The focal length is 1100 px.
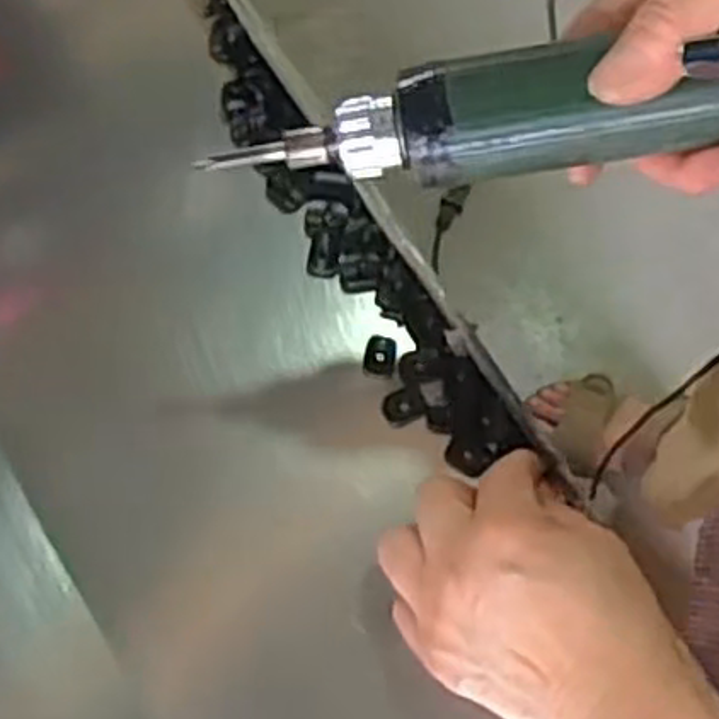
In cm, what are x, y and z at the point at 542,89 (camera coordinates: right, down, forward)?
(5.7, -8.4, 34.1)

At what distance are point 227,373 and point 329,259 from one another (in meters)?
0.75

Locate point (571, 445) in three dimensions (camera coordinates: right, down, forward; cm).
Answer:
(23.5, 9.5, 121.2)

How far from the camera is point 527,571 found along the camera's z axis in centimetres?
38.2

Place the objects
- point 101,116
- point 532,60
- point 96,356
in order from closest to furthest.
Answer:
point 532,60
point 101,116
point 96,356

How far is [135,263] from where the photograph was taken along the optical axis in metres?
1.17

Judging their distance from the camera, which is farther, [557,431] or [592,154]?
[557,431]

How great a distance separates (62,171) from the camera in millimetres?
1067

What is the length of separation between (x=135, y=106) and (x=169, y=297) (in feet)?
0.72

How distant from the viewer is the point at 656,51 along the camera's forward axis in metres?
0.31

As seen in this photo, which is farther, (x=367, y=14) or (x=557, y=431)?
(x=367, y=14)

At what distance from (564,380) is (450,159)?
3.018 ft

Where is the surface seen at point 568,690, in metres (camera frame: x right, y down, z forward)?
(0.072, 0.114, 0.378)

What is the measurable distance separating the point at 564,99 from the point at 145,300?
35.23 inches

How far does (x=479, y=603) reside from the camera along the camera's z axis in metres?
0.39

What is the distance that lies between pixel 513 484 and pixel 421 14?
1.22 metres

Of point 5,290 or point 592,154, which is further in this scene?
point 5,290

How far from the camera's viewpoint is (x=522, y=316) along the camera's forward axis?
125.3cm

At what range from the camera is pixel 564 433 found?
3.997ft

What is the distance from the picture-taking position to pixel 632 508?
1.20 m

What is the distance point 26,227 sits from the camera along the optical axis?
108.5 centimetres

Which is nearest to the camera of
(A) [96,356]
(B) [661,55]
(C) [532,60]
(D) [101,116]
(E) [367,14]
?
(B) [661,55]

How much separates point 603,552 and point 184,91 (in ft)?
2.62
